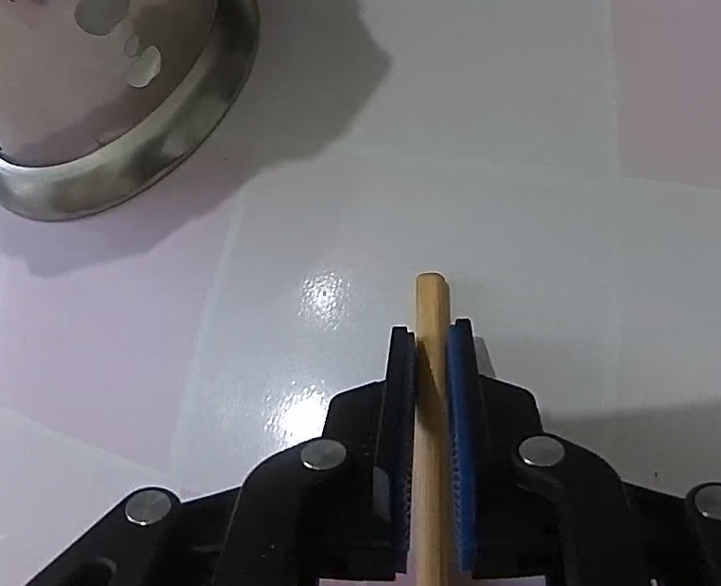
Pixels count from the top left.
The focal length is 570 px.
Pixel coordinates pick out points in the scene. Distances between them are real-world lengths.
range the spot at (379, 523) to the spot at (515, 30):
0.152 m
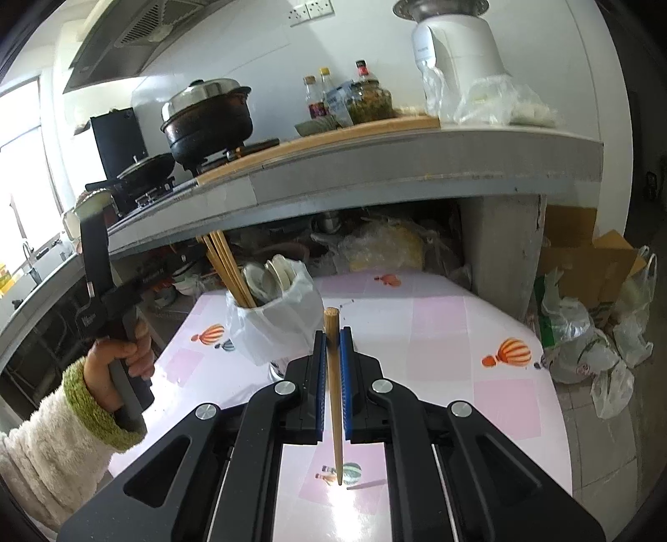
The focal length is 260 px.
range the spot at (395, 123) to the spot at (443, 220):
0.482 m
